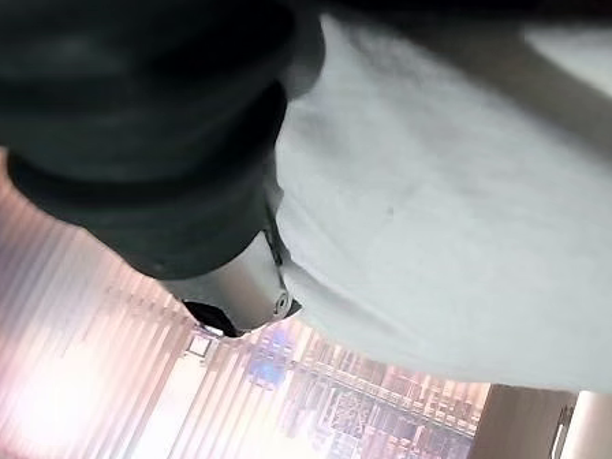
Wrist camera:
Would you say the spot at 369,252 lies more than 51mm from where the camera is? Return a boolean.
true
The spot at 573,321 — depth?
approx. 107mm
Can you tell if the spot at 596,298 is closer to the camera than the spot at 168,74? Return a boolean.
false
For this image, determine the depth of the spot at 111,209.
approx. 94mm
Estimate depth: the spot at 313,19.
approx. 97mm
Estimate the distance that separates the spot at 369,252 and the spot at 111,209.
approx. 63mm
How much distance separates the camera from the spot at 149,79?
approx. 74mm
